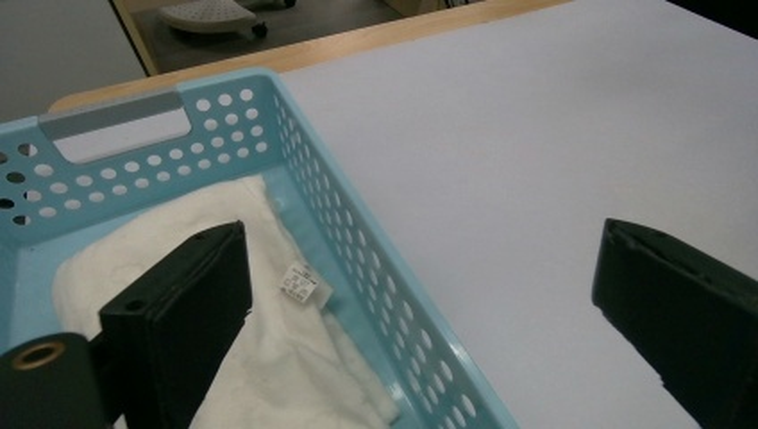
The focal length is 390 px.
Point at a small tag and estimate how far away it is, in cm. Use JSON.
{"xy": [301, 283], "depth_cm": 22.0}
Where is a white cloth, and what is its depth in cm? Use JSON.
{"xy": [295, 379], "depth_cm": 19.7}
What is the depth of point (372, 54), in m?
0.45
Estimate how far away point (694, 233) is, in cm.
29.0
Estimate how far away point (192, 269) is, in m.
0.07
